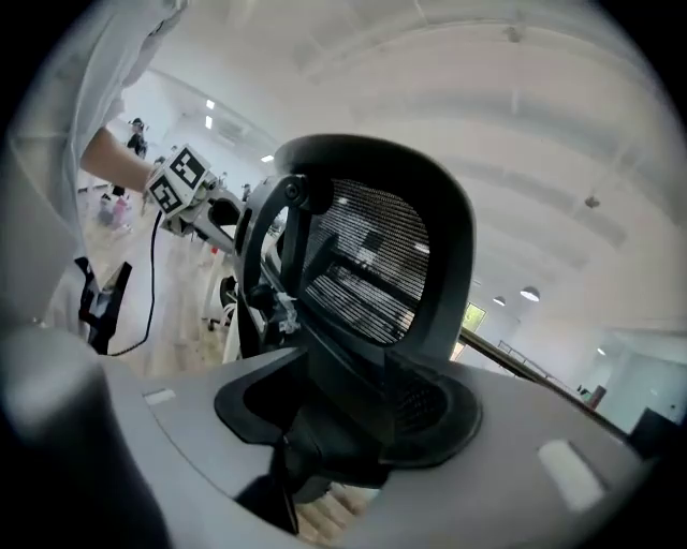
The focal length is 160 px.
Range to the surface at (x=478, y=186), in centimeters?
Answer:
Approx. 262.1 cm
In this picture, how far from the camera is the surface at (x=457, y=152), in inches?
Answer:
Approx. 88.9 in
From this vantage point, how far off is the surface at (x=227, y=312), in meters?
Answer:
Approx. 0.885 m
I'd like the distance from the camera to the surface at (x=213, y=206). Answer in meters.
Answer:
Approx. 0.227 m
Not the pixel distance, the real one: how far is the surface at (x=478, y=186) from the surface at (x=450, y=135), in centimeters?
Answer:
Approx. 129.0 cm
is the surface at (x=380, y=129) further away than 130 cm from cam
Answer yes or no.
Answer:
Yes
